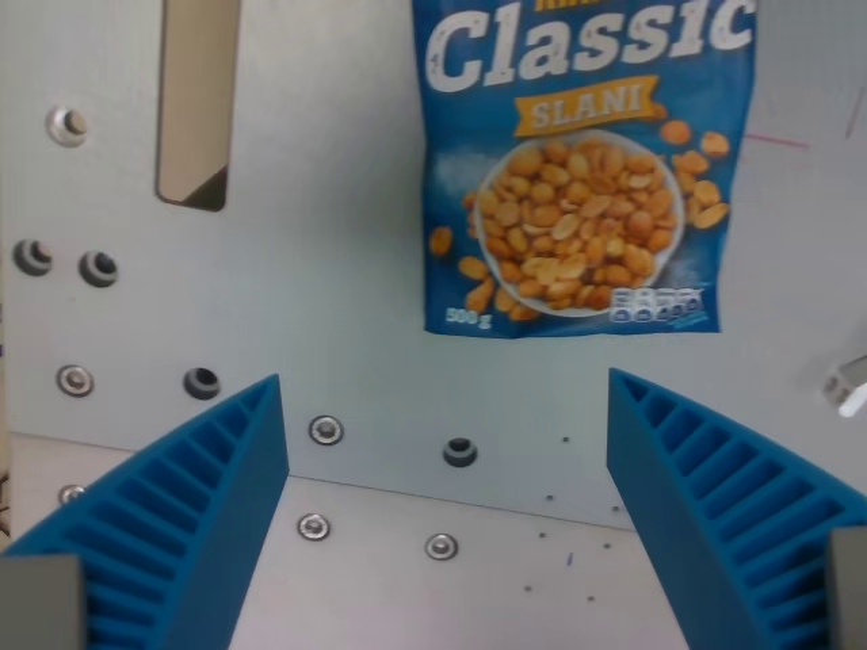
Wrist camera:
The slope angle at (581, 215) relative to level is 18 deg.
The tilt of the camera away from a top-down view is 22 deg.
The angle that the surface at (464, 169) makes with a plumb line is 69 deg.
